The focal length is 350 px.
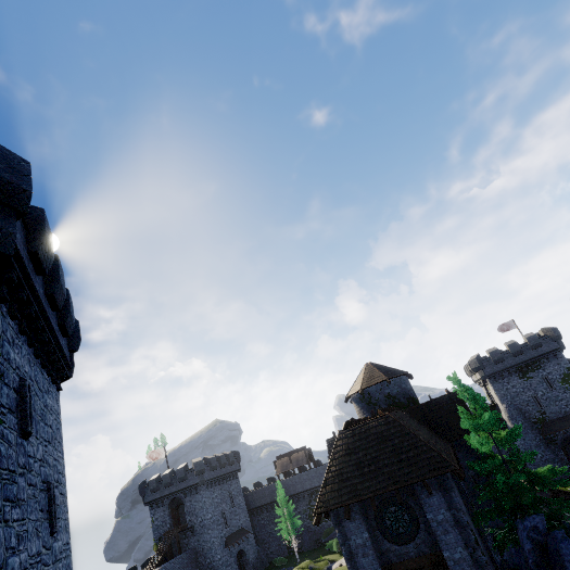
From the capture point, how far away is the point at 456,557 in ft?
45.0

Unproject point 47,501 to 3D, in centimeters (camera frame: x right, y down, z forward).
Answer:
(-746, 684, 1066)

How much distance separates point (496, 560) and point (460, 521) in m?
5.84

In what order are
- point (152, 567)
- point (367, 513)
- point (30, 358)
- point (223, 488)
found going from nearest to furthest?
1. point (30, 358)
2. point (367, 513)
3. point (152, 567)
4. point (223, 488)

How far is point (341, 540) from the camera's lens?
15716 millimetres

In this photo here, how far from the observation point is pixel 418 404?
2876 cm

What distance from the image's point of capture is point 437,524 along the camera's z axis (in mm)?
14342

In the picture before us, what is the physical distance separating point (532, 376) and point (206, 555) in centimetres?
4962

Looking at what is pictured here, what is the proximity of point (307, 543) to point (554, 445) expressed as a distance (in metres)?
37.5

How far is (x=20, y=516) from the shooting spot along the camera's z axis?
7.99m

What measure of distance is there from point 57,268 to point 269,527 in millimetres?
58446

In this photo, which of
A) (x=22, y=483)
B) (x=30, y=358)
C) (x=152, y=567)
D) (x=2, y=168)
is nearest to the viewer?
(x=22, y=483)

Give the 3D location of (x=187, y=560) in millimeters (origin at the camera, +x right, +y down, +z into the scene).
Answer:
(-12469, 35549, 42471)

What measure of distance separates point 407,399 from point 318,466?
3743cm

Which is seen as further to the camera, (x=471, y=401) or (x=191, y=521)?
(x=191, y=521)

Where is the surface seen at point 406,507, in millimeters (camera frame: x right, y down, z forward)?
(5697, 10433, 15349)

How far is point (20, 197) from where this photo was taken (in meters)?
9.70

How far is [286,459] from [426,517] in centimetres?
4853

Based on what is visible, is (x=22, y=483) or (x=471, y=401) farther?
(x=471, y=401)

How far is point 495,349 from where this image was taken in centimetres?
4731

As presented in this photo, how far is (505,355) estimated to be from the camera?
46.8m

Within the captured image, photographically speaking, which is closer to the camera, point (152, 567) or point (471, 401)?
point (471, 401)

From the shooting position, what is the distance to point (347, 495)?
1597 centimetres
